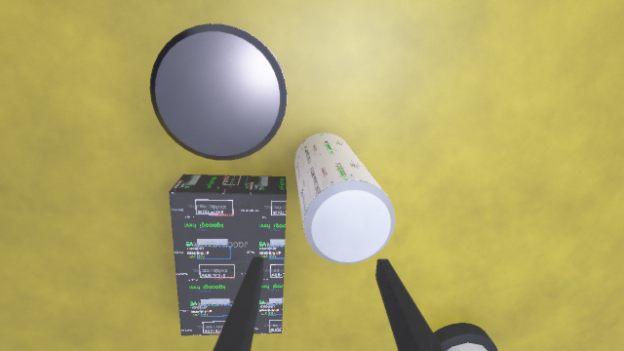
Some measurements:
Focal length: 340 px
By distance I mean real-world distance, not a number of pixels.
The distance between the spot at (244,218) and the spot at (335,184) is 12.1 cm.
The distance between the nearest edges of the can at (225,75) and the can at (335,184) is 3.5 cm.
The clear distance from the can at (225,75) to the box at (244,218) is 4.5 cm.
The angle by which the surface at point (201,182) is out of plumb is 0°.
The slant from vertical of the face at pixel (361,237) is 90°.
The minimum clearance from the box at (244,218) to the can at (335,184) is 1.1 cm.
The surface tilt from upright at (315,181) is 0°.
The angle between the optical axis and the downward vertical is 20°.
